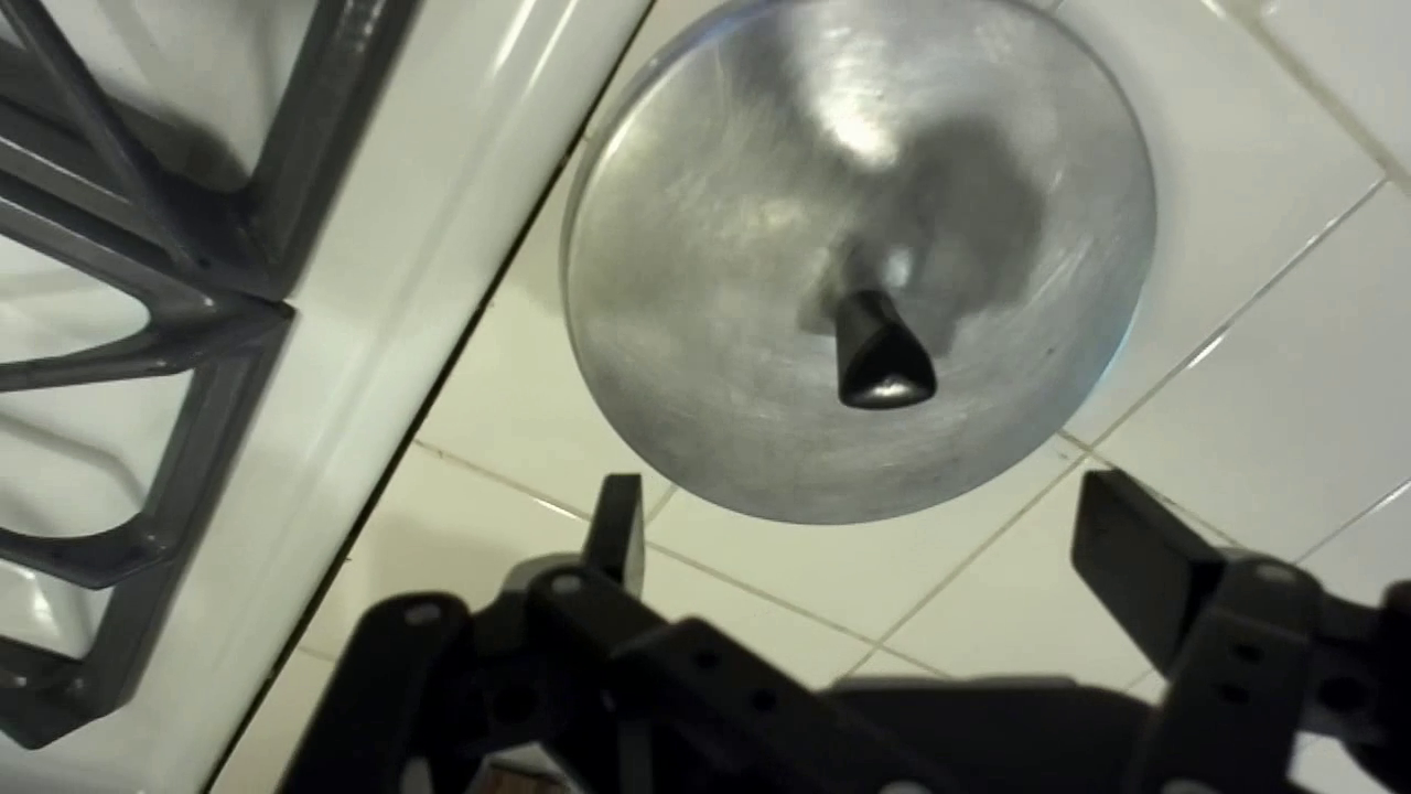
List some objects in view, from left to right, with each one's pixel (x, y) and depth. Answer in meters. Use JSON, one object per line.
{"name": "white gas stove", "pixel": [244, 244], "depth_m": 0.222}
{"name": "silver metal pot lid", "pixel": [826, 261], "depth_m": 0.234}

